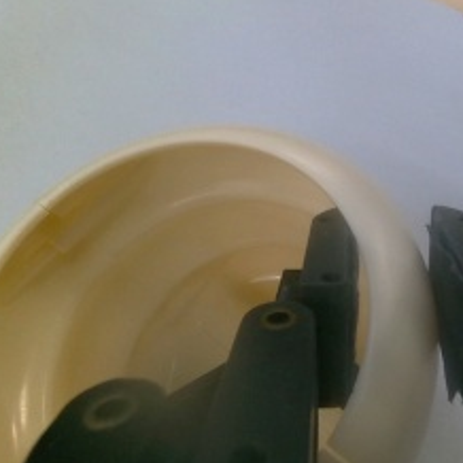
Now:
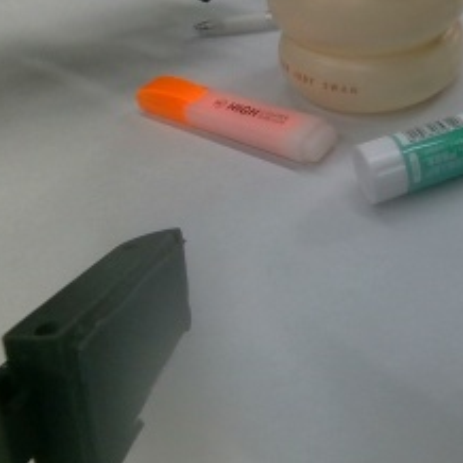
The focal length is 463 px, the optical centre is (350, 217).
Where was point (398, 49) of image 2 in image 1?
out of view
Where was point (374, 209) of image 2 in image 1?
out of view
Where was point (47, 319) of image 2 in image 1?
on the gripper
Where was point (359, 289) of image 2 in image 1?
out of view
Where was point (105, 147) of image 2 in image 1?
out of view
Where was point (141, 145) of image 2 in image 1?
out of view
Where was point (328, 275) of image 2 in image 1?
out of view
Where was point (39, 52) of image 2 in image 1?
out of view
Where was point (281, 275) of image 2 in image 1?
out of view
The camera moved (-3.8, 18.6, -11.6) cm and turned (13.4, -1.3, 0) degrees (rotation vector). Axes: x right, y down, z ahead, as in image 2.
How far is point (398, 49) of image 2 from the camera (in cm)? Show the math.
Match in image 1: out of view, so can't triangulate
Depth ~ 21.0 cm
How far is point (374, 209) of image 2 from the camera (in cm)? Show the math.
Match in image 1: out of view, so can't triangulate
Depth ~ 19.1 cm
